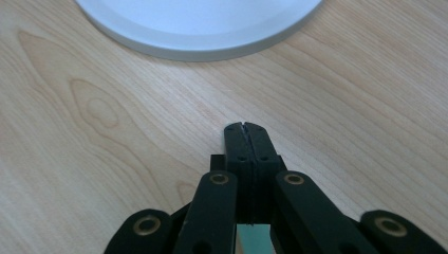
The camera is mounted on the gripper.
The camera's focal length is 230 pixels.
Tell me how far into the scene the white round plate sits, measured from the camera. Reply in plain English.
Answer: The white round plate lies at roughly 14.7 centimetres from the camera.
